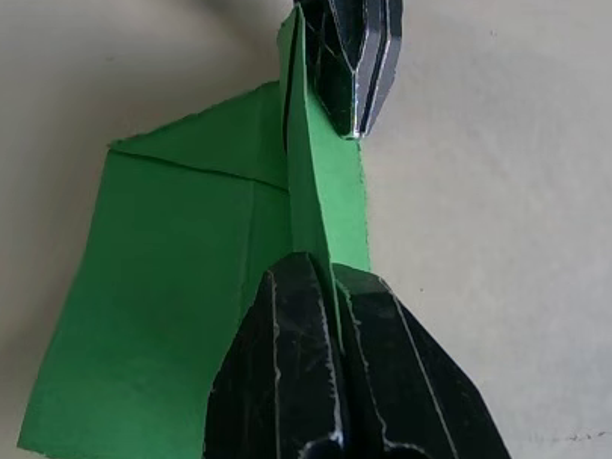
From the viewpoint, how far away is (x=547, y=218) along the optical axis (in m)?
0.193

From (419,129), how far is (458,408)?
13.9 centimetres

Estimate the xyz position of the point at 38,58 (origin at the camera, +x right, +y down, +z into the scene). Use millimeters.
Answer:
(-68, -44, 146)

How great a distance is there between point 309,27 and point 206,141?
4.4 cm

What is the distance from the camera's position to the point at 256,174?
5.79 inches

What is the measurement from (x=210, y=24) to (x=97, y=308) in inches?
3.64

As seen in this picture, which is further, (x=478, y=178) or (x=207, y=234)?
(x=478, y=178)

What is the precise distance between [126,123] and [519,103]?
144 mm

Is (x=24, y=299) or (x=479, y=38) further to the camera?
(x=479, y=38)

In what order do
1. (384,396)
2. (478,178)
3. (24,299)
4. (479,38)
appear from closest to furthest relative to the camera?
(384,396), (24,299), (478,178), (479,38)

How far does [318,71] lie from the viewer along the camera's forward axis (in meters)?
0.162

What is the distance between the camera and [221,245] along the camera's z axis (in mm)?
136

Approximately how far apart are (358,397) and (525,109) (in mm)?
181

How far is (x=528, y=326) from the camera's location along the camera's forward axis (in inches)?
6.54

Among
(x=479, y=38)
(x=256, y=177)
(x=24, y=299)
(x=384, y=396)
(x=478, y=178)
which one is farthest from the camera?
(x=479, y=38)

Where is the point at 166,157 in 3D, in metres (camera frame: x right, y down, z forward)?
(-0.034, -0.018, 0.144)

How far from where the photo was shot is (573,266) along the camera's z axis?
0.185 metres

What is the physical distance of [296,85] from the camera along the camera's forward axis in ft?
0.493

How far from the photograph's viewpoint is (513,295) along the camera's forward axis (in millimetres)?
171

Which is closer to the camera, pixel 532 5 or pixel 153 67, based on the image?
pixel 153 67

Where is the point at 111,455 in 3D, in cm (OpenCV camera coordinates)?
(-3.6, 4.1, 10.7)

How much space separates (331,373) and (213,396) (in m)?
0.014

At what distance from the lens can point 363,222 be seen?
150 millimetres
